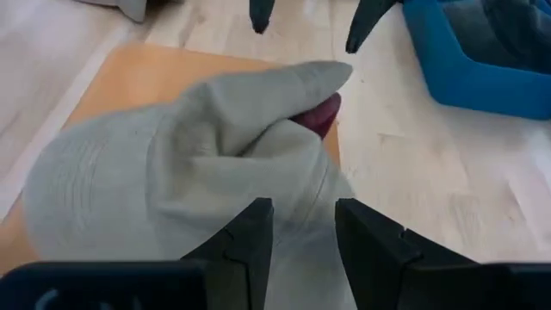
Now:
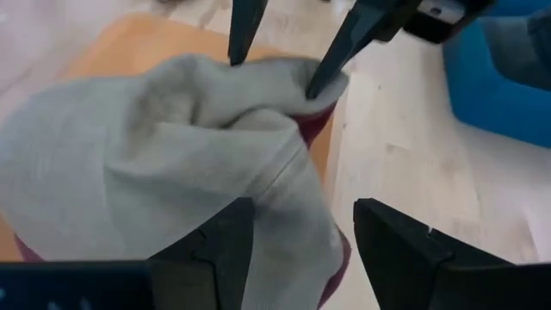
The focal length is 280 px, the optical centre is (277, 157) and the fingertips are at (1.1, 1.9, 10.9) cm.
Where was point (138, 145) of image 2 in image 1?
[182, 183]
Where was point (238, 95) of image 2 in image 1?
[257, 114]
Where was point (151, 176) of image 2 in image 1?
[203, 214]
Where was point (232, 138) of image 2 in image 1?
[268, 164]
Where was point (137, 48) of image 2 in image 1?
[127, 81]
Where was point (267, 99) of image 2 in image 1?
[282, 112]
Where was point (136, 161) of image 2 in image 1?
[184, 200]
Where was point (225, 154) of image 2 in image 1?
[266, 182]
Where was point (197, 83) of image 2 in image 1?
[216, 113]
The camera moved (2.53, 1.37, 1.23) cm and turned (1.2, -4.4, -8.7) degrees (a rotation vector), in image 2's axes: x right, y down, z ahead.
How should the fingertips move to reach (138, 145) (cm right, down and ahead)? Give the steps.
Same point in image 1: (182, 183)
Lens distortion: small
With the camera's turn undone = (182, 183) rotated by (-1.2, 4.4, 8.7) degrees = (202, 175)
Shift in x = 202 - 138 = 64 px
Pixels from centre = 202 - 277 = -75 px
Depth = (focal length × move right - pixels from centre × move ahead) / shift = (280 × 2.53 - (-75) × 1.23) / 64 = (708.4 - (-92.25)) / 64 = 800.65 / 64 = 12.5 cm
Right of the camera = (x - centre x) × depth / focal length = (138 - 277) × 12.5 / 280 = -6.2 cm
Down from the camera = (y - centre y) × depth / focal length = (145 - 157) × 12.5 / 280 = -0.5 cm
Offset = (right, down, depth) - fingertips = (-6.2, -0.5, 12.5) - (1.1, 1.9, 10.9) = (-7.3, -2.4, 1.6) cm
Between the fingers? no
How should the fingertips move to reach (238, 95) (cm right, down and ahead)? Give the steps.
Same point in image 1: (257, 114)
Lens distortion: small
With the camera's turn undone = (257, 114) rotated by (-1.2, 4.4, 8.7) degrees = (285, 119)
Shift in x = 285 - 238 = 47 px
Pixels from centre = 285 - 277 = 8 px
Depth = (focal length × move right - pixels from centre × move ahead) / shift = (280 × 2.53 - 8 × 1.23) / 47 = (708.4 - 9.84) / 47 = 698.56 / 47 = 14.9 cm
Right of the camera = (x - centre x) × depth / focal length = (238 - 277) × 14.9 / 280 = -2.1 cm
Down from the camera = (y - centre y) × depth / focal length = (95 - 157) × 14.9 / 280 = -3.3 cm
Offset = (right, down, depth) - fingertips = (-2.1, -3.3, 14.9) - (1.1, 1.9, 10.9) = (-3.2, -5.2, 4.0) cm
Between the fingers? no
